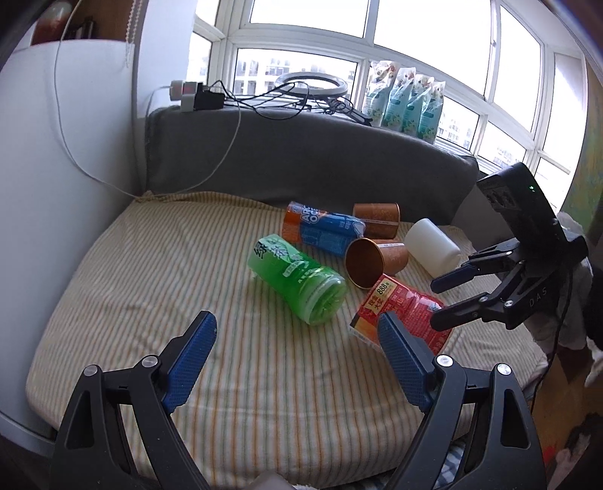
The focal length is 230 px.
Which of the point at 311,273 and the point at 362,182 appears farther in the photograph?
the point at 362,182

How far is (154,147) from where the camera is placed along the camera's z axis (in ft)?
1.344

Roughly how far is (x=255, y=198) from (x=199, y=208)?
0.127 metres

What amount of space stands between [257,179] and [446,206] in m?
0.488

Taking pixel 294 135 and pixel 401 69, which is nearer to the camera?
pixel 294 135

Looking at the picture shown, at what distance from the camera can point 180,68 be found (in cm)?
47.7

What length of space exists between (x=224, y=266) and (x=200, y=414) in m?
0.204

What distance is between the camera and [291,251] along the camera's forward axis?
275 mm

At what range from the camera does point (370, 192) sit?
50.1 cm

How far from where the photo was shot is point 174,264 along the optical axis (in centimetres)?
30.2

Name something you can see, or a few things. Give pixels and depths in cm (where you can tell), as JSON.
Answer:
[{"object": "white cup", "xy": [433, 245], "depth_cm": 33.5}, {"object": "white cabinet", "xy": [57, 170]}, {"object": "striped cushion", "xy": [151, 271], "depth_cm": 28.1}, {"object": "ring light", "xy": [313, 85]}, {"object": "grey backrest", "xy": [302, 158], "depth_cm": 44.9}, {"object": "red cup", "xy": [401, 313]}]

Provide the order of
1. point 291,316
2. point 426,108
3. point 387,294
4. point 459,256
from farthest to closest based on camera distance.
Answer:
point 426,108 > point 459,256 > point 291,316 > point 387,294

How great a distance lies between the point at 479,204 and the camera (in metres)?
0.515

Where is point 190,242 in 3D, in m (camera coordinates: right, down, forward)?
(-0.172, -0.013, 0.343)

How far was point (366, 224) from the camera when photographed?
39.9cm

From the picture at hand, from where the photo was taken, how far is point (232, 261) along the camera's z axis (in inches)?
12.96

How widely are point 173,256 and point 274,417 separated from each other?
26.0cm

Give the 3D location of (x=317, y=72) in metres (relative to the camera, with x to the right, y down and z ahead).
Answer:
(0.076, -0.664, 0.679)
